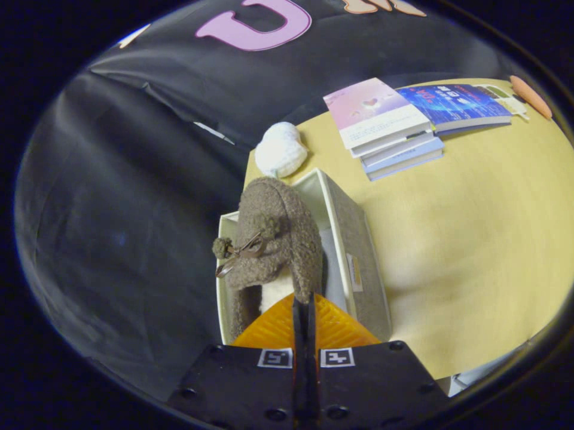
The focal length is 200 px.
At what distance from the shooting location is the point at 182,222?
1.826 ft

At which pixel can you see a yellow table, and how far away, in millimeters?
(475, 239), 197 millimeters

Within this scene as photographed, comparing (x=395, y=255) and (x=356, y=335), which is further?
(x=395, y=255)

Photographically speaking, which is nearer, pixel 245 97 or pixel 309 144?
pixel 309 144

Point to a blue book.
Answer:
(454,106)

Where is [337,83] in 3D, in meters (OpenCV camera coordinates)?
(0.156, -0.529, 0.514)

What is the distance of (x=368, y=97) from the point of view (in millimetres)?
321

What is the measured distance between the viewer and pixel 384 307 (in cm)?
23.0

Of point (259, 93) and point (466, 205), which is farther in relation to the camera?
point (259, 93)

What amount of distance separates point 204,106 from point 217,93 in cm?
7.9

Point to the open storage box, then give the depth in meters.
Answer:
[346, 239], 0.188 meters

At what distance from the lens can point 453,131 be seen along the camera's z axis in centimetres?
23.8

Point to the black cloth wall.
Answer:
(116,209)

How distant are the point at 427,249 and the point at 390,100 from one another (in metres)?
0.33

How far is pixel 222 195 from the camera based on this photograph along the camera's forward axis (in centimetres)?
71.3

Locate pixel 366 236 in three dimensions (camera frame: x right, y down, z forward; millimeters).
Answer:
(123, 38, 284)

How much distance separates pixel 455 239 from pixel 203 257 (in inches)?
25.53

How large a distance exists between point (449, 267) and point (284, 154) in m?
0.42

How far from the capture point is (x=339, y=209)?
0.21 meters

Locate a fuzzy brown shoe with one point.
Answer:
(276, 239)

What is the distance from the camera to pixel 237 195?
30.21 inches

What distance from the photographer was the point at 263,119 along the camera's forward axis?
0.69 m
